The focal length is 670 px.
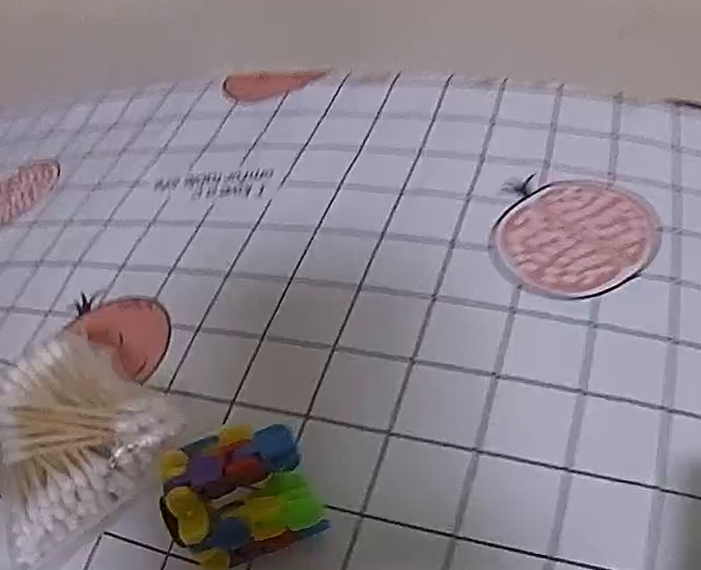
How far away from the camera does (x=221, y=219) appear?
0.29m

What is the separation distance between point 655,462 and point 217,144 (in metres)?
0.26

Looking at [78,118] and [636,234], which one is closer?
[636,234]

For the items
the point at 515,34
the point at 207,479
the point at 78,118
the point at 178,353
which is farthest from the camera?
the point at 78,118

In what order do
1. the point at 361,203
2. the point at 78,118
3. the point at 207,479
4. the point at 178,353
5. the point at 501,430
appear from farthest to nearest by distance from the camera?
the point at 78,118 → the point at 361,203 → the point at 178,353 → the point at 501,430 → the point at 207,479

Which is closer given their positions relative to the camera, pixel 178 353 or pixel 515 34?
pixel 178 353

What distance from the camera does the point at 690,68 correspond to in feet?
1.00

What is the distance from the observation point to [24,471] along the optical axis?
0.632 ft

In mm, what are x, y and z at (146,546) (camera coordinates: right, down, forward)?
(-66, 80, 192)

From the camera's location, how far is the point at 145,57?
0.41 metres

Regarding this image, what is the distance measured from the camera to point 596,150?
0.915 feet

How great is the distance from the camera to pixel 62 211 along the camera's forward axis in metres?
0.33

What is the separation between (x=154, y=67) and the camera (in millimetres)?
413

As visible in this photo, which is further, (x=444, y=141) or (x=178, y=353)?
(x=444, y=141)

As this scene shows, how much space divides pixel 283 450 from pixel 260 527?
0.02 meters

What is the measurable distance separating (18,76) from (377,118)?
30.7 cm

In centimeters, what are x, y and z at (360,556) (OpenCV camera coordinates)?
(0.2, 7.6, 17.7)

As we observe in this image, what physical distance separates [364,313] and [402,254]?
3.1 centimetres

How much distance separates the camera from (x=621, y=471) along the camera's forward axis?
0.585 feet

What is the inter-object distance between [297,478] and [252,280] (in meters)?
0.10

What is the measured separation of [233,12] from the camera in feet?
1.23

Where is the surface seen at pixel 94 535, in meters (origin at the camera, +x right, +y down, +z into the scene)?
(-0.087, 0.079, 0.199)

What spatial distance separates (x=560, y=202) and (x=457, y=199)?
0.136 ft
